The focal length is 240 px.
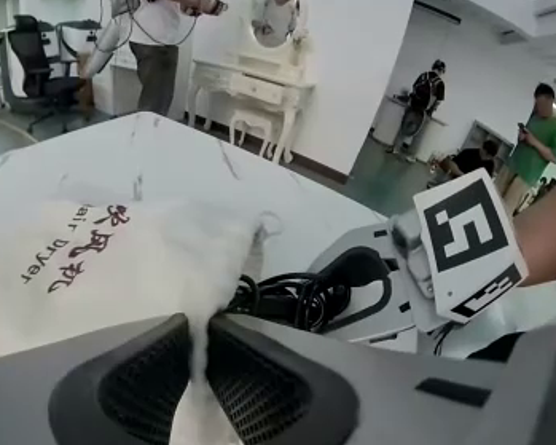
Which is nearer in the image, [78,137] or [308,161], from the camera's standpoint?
[78,137]

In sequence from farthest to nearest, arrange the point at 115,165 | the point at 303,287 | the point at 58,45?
the point at 58,45, the point at 115,165, the point at 303,287

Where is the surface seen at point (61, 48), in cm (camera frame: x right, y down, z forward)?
(-239.0, -208.5, 160.6)

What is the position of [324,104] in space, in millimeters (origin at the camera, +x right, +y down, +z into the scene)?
(453, -1024, 2063)

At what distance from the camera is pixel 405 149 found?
3952 millimetres

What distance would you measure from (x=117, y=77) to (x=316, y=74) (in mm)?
2014

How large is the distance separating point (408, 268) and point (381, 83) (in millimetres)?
2176

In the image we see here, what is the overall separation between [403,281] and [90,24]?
368.0cm

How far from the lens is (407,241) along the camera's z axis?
196mm

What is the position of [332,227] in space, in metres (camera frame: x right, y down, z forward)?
(0.090, 0.008, 0.418)

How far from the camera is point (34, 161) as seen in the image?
264 mm

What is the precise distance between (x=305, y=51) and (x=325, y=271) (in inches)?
85.06

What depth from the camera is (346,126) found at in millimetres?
2131

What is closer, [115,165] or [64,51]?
[115,165]

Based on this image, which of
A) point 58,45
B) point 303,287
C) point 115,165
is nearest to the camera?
point 303,287

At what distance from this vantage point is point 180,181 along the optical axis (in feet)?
1.213

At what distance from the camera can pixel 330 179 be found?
2.404 m

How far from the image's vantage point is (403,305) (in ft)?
0.653

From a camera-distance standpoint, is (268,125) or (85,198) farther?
(268,125)

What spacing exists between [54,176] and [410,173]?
3.917 m

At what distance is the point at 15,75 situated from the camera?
123.2cm

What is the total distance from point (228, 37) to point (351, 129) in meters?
1.441

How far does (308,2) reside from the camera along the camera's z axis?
1.604 m
